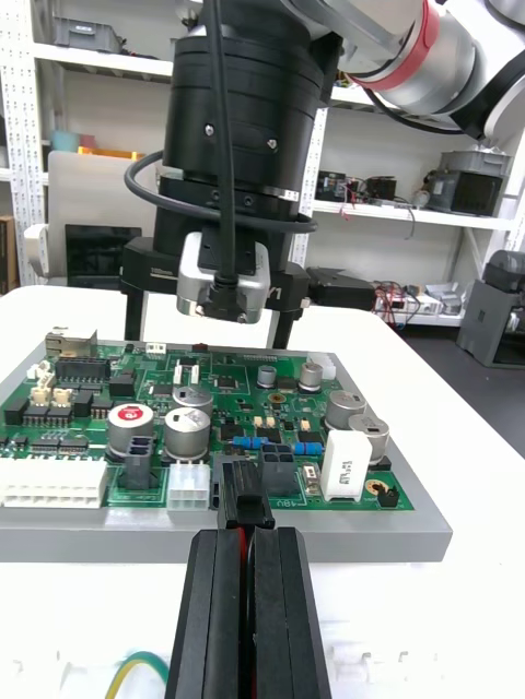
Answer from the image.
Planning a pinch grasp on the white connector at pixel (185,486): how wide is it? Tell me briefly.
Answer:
Around 1.3 cm across.
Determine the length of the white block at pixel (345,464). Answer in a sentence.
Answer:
I'd put the white block at pixel (345,464) at 2.4 cm.
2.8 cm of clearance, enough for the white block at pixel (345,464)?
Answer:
yep
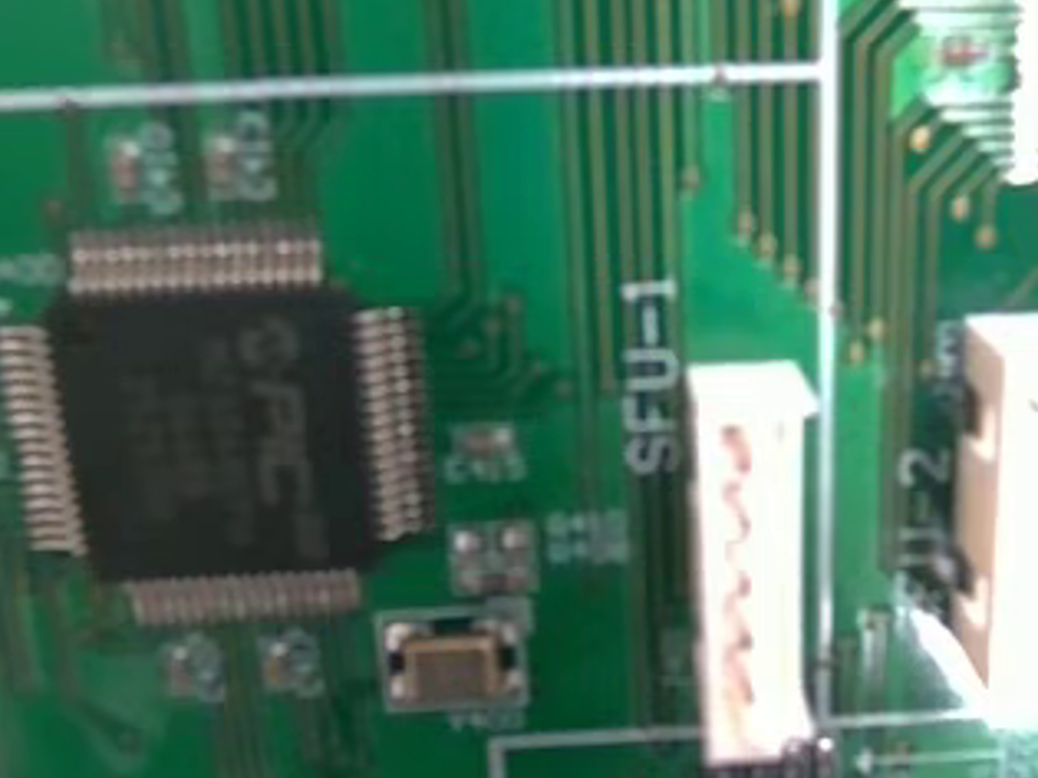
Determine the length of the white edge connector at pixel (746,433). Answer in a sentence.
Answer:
I'd put the white edge connector at pixel (746,433) at 1.3 cm.
